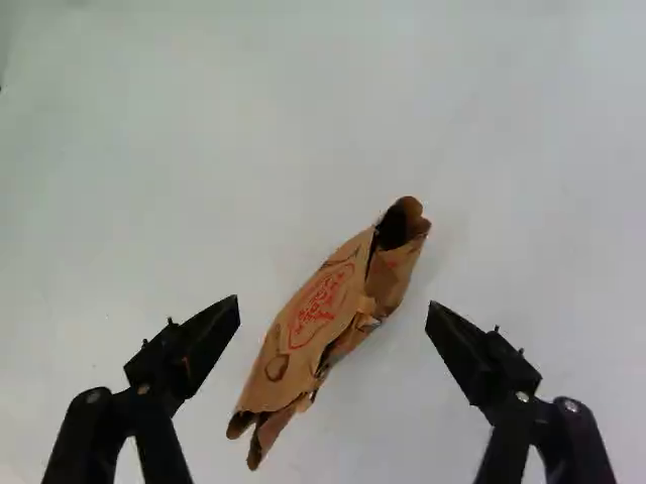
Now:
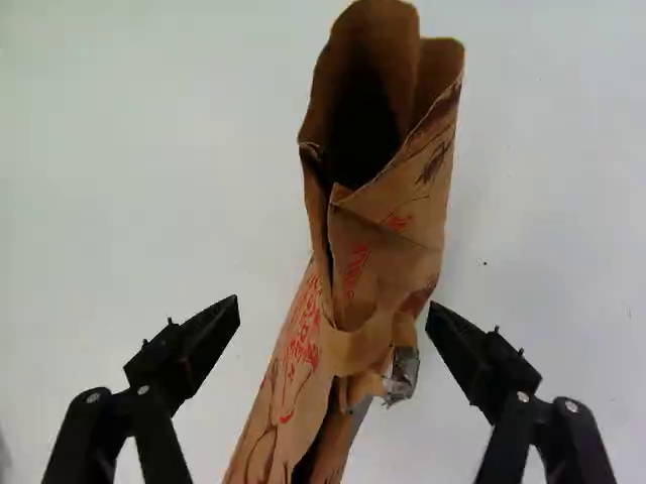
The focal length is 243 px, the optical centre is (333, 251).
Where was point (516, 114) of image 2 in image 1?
[476, 220]
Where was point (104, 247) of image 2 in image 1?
[148, 200]
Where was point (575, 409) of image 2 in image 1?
on the gripper
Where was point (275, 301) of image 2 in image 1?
[279, 288]
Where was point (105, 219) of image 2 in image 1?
[158, 179]
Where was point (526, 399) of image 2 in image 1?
on the gripper
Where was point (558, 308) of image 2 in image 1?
hidden
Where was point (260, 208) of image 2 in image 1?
[292, 218]
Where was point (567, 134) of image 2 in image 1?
[501, 243]
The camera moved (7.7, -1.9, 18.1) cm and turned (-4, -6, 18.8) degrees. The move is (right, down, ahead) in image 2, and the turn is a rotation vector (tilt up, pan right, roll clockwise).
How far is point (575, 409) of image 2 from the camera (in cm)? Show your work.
Same point in image 1: it moves with the camera, so can't triangulate
Depth ≈ 9.6 cm
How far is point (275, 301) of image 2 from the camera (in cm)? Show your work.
Same point in image 1: (279, 288)
Lens distortion: small
Without the rotation = (279, 288) rotated by (4, 6, -18.8) degrees = (317, 282)
Disparity in x = 317 - 275 = 42 px
Pixels from centre = 317 - 333 = -16 px
Depth = (focal length * move right - pixels from centre * move ahead) / disparity = (243 * 7.7 - (-16) * 18.1) / 42 = (1871.1 - (-289.6)) / 42 = 2160.7 / 42 = 51.4 cm
